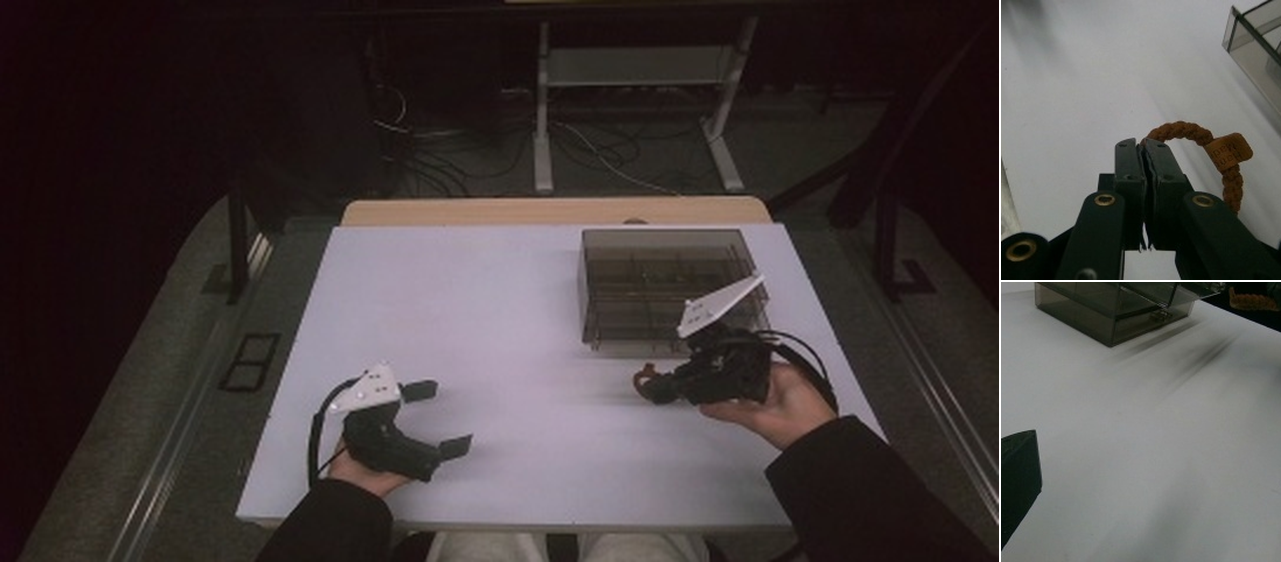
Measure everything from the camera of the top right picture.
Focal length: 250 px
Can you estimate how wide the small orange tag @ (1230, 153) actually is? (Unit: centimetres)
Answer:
I'd say 1.4 centimetres.
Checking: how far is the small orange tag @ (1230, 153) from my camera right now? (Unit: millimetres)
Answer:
The camera is 93 millimetres from the small orange tag @ (1230, 153).
